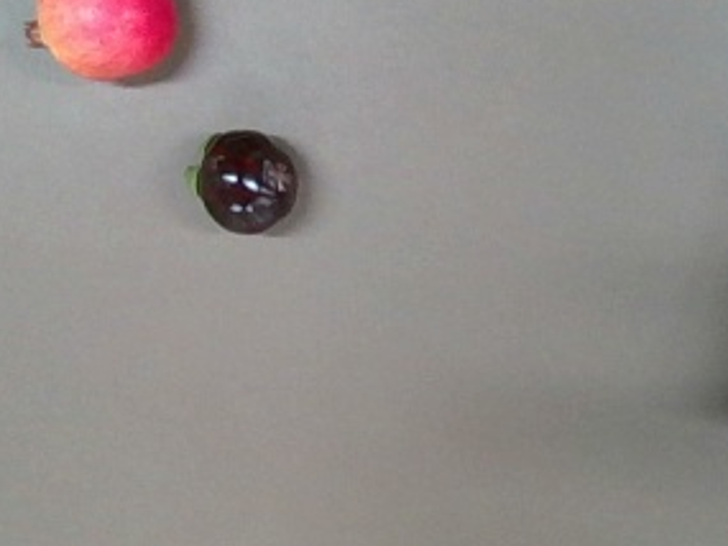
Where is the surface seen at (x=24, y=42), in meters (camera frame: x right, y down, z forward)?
(-0.213, -0.145, 0.612)

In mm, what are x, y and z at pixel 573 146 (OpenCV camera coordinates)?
(126, -76, 602)

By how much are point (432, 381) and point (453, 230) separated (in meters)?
0.096

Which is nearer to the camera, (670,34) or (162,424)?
(670,34)

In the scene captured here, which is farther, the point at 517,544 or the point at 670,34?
the point at 517,544

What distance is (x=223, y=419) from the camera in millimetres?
641

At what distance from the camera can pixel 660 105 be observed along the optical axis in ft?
1.956

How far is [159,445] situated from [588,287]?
0.963 feet

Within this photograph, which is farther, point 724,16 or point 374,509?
point 374,509

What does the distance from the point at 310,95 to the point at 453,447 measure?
239 mm

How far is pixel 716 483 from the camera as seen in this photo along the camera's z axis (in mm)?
628

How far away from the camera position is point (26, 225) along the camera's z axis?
2.067ft

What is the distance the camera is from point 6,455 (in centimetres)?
65.4

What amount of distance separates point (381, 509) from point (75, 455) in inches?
8.12

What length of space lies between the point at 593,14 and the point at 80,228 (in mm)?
343

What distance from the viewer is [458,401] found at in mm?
630

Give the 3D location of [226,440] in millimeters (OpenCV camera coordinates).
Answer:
(-90, 109, 643)

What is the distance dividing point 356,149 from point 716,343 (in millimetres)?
251

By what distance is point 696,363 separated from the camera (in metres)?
0.618

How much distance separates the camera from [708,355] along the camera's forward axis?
617mm

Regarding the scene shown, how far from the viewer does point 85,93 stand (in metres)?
0.615
